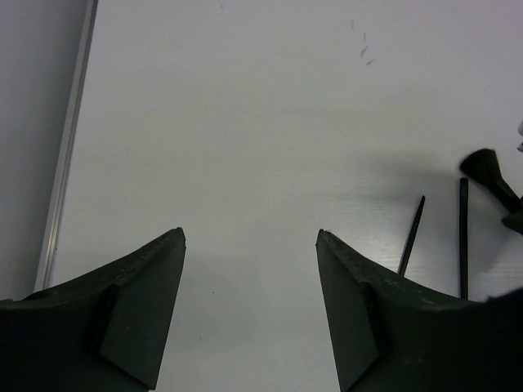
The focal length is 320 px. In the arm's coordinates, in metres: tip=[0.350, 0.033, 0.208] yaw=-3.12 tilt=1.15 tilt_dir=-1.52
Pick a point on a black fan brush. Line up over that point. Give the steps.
Black fan brush: at (480, 167)
Spot straight below the gripper: (268, 265)
Error right in the image ≈ 0.233 m
Error up in the image ≈ 0.101 m
Image right, in the arm's axes = (cos(yaw), sin(yaw)) = (cos(-3.12), sin(-3.12)) = (-1.000, -0.022)
Image up, in the arm's axes = (-sin(yaw), cos(yaw)) = (0.022, -1.000)
Move = error right * image right + error up * image up = 0.233 * (-1.000, -0.022) + 0.101 * (0.022, -1.000) = (-0.231, -0.106) m
Goal = tip + move = (0.350, 0.033) + (-0.231, -0.106) = (0.119, -0.073) m
Distance to move = sqrt((-0.231)^2 + (-0.106)^2) = 0.254 m
Already lined up (within 0.02 m)? 0.254 >= 0.02, so no
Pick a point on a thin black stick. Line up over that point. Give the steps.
Thin black stick: at (409, 244)
Spot straight below the gripper: (268, 265)
Error right in the image ≈ 0.149 m
Error up in the image ≈ 0.019 m
Image right, in the arm's axes = (cos(yaw), sin(yaw)) = (cos(-3.12), sin(-3.12)) = (-1.000, -0.022)
Image up, in the arm's axes = (-sin(yaw), cos(yaw)) = (0.022, -1.000)
Move = error right * image right + error up * image up = 0.149 * (-1.000, -0.022) + 0.019 * (0.022, -1.000) = (-0.149, -0.022) m
Goal = tip + move = (0.350, 0.033) + (-0.149, -0.022) = (0.201, 0.011) m
Distance to move = sqrt((-0.149)^2 + (-0.022)^2) = 0.151 m
Already lined up (within 0.02 m)? 0.151 >= 0.02, so no
